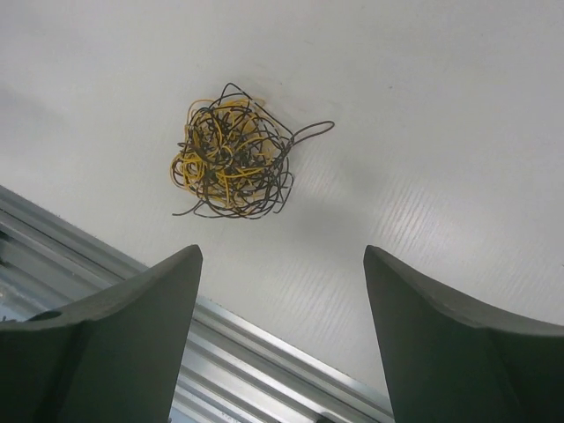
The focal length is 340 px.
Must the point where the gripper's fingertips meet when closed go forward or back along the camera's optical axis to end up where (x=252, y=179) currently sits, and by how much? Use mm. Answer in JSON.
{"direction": "forward", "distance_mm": 150}

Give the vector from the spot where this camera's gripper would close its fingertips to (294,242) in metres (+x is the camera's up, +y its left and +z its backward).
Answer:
(-0.013, -0.010, -0.179)

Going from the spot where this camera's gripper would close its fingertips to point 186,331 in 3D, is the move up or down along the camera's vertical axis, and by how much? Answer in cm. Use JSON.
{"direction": "down", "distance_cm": 2.7}

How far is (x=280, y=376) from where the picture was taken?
0.34 m

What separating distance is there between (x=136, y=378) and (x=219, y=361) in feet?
0.96

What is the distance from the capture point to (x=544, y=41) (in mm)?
279

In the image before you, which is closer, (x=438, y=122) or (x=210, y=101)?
(x=438, y=122)

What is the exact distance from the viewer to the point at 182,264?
0.12 metres

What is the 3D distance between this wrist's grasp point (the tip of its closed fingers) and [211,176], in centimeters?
17.1

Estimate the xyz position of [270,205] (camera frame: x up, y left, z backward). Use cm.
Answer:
(0.4, 1.5, -32.8)

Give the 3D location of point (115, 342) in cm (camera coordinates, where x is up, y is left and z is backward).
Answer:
(-2.9, 3.7, -7.4)

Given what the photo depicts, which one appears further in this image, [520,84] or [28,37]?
[28,37]

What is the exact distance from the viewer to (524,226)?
29.3 centimetres

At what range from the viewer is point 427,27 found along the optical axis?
0.29 m

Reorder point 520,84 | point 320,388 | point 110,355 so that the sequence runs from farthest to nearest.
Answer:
point 320,388
point 520,84
point 110,355

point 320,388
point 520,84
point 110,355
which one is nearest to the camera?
point 110,355

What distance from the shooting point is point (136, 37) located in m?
0.34

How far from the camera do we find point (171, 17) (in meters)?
0.33

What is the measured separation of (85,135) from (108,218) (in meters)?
0.09

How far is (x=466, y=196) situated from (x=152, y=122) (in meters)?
0.30

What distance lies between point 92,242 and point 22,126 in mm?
148

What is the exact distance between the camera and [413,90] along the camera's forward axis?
0.978ft

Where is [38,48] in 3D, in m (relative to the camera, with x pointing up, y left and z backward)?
(0.170, 0.263, -0.357)

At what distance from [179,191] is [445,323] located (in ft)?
1.01

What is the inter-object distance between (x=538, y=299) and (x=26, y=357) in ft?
1.19

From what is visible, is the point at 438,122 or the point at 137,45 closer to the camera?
the point at 438,122

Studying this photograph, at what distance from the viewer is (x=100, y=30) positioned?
0.34 metres
